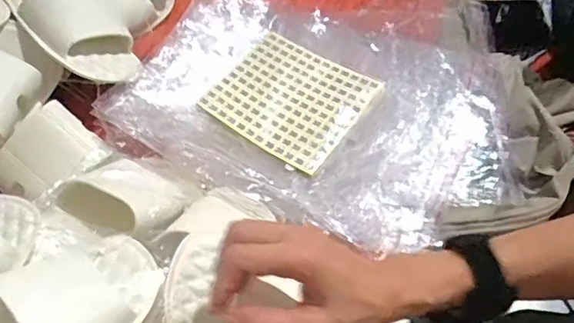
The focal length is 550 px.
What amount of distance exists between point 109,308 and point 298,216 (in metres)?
0.217

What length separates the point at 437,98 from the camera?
661 millimetres

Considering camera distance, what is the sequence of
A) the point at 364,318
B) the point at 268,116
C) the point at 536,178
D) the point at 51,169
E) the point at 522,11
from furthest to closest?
the point at 522,11, the point at 536,178, the point at 268,116, the point at 51,169, the point at 364,318

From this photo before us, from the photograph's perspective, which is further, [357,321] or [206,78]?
[206,78]

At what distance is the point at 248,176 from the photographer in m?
0.592

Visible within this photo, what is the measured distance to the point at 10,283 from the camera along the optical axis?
0.425 meters

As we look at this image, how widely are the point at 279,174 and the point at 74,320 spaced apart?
26.6cm

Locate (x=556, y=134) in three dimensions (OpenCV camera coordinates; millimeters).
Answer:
(367, -37, 755)

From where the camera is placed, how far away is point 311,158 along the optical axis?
629 mm

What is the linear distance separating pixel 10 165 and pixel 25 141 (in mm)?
30

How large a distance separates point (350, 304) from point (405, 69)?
0.409 m

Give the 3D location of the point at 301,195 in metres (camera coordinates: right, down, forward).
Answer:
(0.015, 0.037, 0.599)

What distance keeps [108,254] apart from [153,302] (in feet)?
0.225

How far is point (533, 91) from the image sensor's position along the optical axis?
2.539ft

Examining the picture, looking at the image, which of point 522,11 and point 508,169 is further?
point 522,11

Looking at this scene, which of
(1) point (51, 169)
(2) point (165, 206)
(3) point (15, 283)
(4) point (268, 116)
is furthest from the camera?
(4) point (268, 116)

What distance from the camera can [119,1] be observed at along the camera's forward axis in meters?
0.728

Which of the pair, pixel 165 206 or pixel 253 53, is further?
pixel 253 53

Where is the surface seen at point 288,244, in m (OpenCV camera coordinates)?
(0.001, 0.054, 0.359)

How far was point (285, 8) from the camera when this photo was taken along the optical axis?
769mm

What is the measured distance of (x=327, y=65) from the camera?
710mm

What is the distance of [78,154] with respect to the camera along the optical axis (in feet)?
1.984

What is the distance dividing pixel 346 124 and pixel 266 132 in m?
0.095
